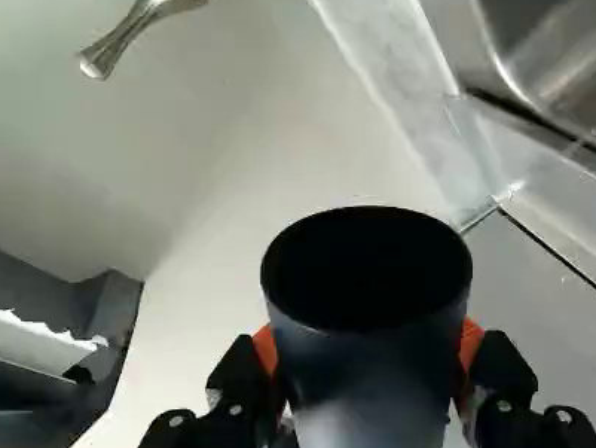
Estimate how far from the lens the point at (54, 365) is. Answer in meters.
0.384 meters.
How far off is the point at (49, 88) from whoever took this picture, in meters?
0.437 meters.
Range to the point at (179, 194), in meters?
0.517 meters.
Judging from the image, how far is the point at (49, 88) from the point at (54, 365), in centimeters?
28.4 centimeters.
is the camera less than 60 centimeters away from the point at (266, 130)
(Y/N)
Y.
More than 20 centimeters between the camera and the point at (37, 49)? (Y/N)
Y.
